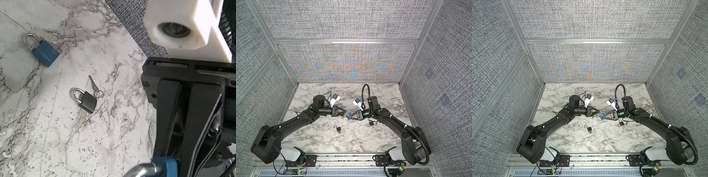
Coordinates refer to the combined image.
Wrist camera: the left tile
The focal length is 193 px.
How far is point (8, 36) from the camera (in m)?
0.31
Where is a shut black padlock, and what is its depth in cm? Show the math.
Location: (87, 99)
Edge pixels: (72, 91), (95, 107)
Size in the image = √((95 − 72)² + (107 − 91)²) = 28 px
Actual size ≈ 5.0 cm
Depth = focal length × actual size / size in the image = 193 × 5.0 / 28 = 34.5 cm
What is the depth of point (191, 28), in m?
0.10
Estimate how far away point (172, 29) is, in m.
0.12
